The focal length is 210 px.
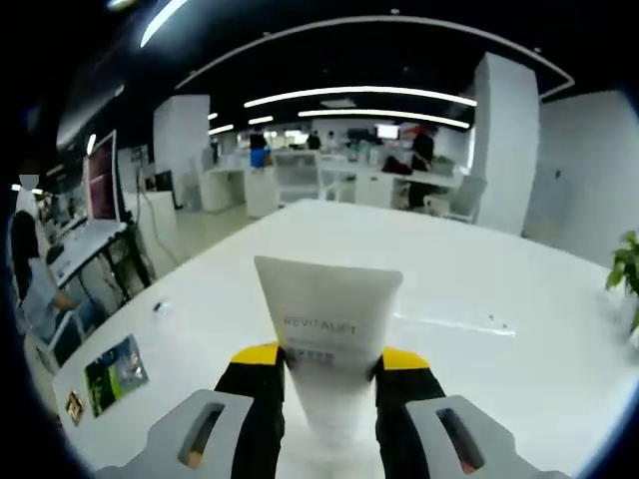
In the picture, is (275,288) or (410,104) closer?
(275,288)

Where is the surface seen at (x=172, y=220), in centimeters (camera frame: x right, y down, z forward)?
(-148.8, -26.9, 153.2)

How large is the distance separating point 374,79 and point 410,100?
1001 millimetres

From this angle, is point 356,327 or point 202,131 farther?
point 202,131

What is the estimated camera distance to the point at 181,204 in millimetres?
3201

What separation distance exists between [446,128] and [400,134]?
113.4cm

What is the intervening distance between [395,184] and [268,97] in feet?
12.877

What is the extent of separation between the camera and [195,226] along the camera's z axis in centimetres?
256.9

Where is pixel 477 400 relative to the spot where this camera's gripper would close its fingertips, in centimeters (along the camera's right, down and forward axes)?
(17.0, 13.4, 3.7)

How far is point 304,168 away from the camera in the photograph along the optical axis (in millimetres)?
1649

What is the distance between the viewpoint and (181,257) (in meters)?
1.698

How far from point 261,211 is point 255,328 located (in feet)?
8.432

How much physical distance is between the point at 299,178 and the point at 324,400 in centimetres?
177.1

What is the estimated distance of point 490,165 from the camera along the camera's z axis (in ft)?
5.793

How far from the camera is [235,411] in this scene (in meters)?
0.047

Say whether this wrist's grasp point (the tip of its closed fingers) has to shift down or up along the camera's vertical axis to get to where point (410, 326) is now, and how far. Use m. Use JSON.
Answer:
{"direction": "down", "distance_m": 0.065}

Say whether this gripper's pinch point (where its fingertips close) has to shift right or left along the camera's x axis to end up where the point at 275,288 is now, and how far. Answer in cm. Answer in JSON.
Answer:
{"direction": "left", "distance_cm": 3.4}

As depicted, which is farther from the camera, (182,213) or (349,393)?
(182,213)

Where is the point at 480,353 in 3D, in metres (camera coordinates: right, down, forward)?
(0.221, 0.157, 0.231)

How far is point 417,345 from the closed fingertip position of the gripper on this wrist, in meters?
0.192

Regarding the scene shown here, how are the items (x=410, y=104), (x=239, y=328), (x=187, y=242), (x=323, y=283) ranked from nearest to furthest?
(x=323, y=283), (x=239, y=328), (x=187, y=242), (x=410, y=104)

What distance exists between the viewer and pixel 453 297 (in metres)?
0.352

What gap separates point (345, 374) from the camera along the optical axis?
0.086m

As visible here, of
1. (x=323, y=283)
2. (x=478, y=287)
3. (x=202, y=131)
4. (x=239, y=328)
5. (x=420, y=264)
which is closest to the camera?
(x=323, y=283)

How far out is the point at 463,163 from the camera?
154.53 inches

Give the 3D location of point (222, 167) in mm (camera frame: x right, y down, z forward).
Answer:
(-1685, -1247, 2728)

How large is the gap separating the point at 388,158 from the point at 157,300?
2.198 meters
